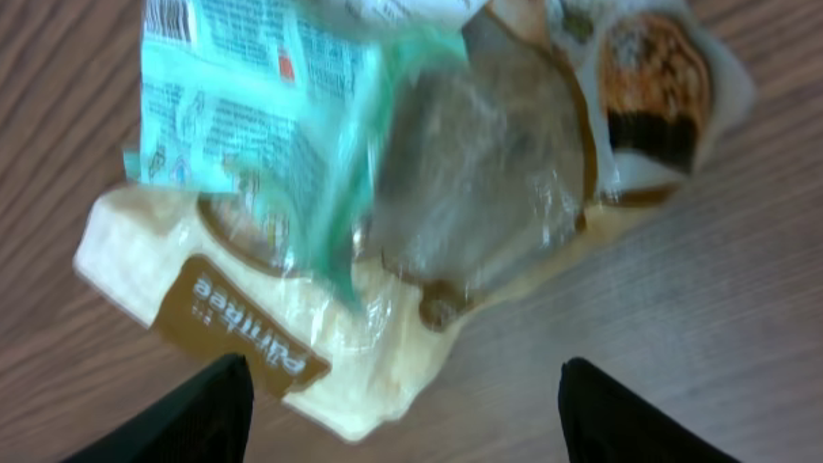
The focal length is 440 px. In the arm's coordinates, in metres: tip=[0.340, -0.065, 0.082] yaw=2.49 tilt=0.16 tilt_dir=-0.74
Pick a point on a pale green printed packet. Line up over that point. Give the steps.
Pale green printed packet: pixel (270, 91)
Spot straight below the gripper: (452, 212)
Error right in the picture ≈ -0.054 m
Error up in the picture ≈ 0.052 m
Picture right, in the arm's axes = (cos(yaw), sin(yaw)) = (cos(2.49), sin(2.49)) = (-0.795, 0.606)
Picture up, in the arm's axes = (-sin(yaw), cos(yaw)) = (-0.606, -0.795)
Move = error right * picture right + error up * picture up = -0.054 * (-0.795, 0.606) + 0.052 * (-0.606, -0.795) = (0.011, -0.074) m
Target = tip + move = (0.340, -0.065) + (0.011, -0.074) = (0.351, -0.139) m
Distance to move = sqrt(0.011^2 + (-0.074)^2) = 0.075 m
Lined up already (within 0.02 m)? 0.075 >= 0.02, so no
